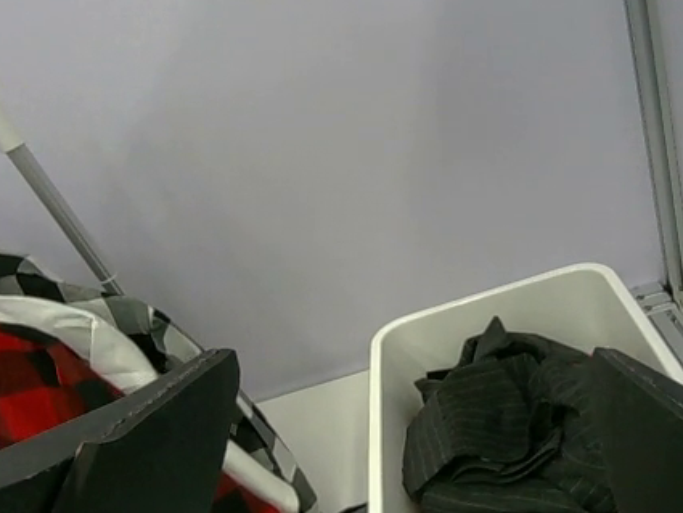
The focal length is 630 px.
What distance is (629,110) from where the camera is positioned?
77.3 centimetres

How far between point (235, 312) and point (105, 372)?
0.421m

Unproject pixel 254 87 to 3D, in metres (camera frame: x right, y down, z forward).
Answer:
(-0.104, -0.206, 0.794)

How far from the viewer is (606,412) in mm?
128

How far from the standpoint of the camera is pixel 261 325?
969mm

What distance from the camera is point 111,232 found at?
905 mm

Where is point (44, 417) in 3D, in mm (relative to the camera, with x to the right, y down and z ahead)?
(-247, 135, 550)

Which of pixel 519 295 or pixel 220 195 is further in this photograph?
pixel 220 195

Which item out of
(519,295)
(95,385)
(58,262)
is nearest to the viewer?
(95,385)

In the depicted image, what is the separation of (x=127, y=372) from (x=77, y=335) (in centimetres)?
5.0

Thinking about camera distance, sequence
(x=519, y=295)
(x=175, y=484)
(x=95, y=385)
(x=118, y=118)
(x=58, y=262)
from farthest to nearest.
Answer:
(x=58, y=262) > (x=118, y=118) > (x=519, y=295) > (x=95, y=385) > (x=175, y=484)

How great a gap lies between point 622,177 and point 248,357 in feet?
2.018

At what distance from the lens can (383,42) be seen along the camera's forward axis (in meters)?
0.757

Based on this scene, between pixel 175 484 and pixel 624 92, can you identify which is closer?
pixel 175 484

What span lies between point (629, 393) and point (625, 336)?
21.77 inches

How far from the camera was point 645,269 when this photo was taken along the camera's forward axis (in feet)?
2.898

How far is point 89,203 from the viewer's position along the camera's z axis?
88.6 cm

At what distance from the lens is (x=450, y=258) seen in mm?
894

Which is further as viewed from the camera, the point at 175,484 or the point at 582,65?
the point at 582,65

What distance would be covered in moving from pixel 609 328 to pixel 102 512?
2.196 feet

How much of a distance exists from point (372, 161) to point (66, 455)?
0.763m

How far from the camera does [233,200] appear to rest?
87.0 cm

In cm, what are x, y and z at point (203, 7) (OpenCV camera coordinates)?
(-15.7, -28.6, 75.2)
